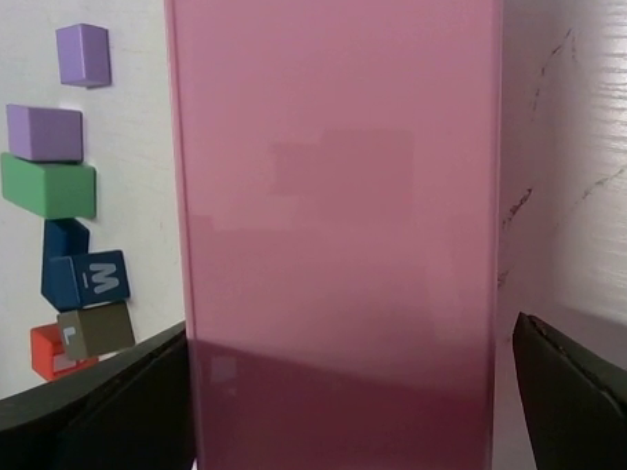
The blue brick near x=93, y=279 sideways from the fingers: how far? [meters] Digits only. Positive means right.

-0.167

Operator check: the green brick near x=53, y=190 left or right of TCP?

left

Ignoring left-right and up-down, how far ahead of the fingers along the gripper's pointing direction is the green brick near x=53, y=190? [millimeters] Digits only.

149

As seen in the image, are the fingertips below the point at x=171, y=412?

no

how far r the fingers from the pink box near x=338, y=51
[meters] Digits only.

0.072

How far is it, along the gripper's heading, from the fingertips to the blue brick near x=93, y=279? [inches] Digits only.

4.2

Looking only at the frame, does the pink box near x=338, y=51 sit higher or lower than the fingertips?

higher

